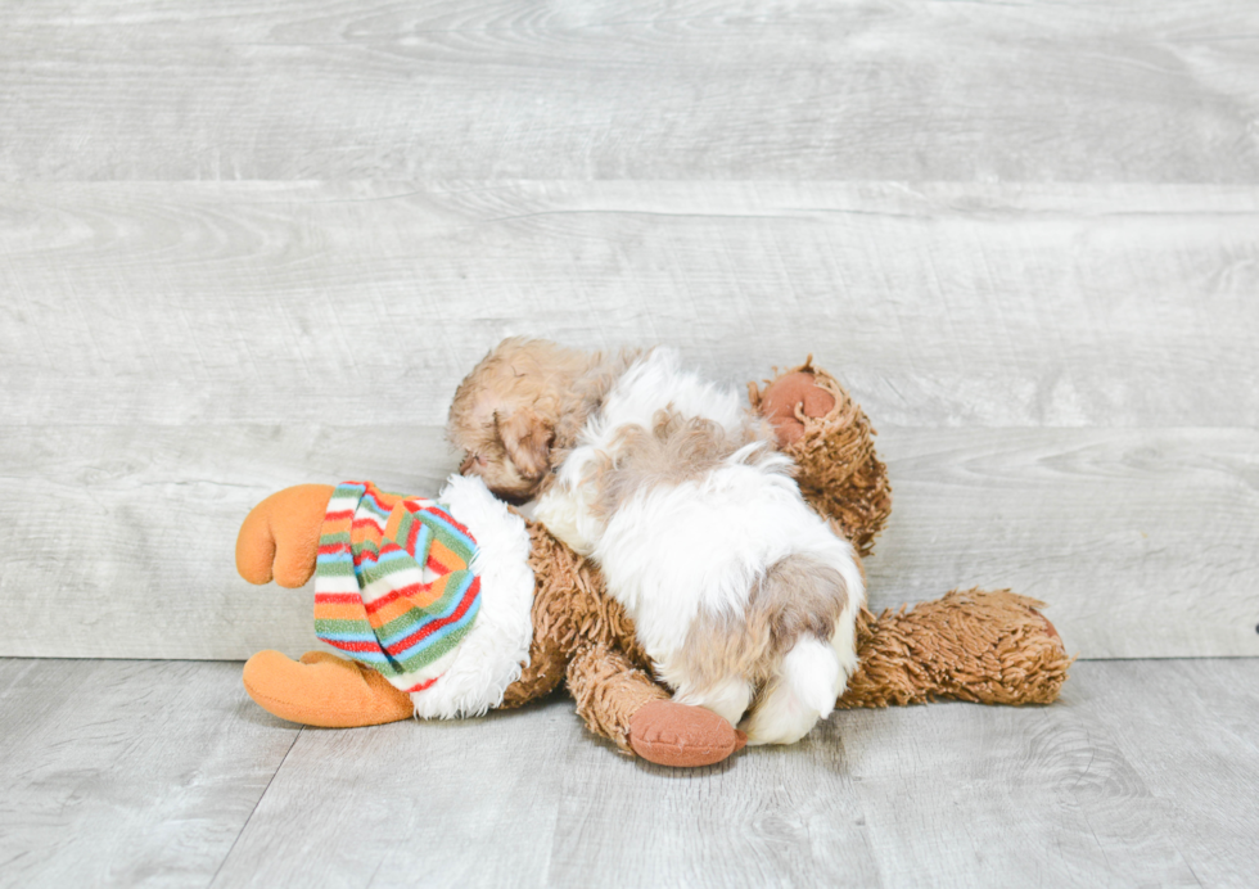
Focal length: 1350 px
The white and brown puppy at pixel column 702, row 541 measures 10.3 centimetres across.
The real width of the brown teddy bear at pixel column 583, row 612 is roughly 19.6 centimetres.
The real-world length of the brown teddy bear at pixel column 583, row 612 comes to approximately 41.0 centimetres.
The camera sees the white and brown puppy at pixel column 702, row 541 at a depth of 64.8 centimetres.
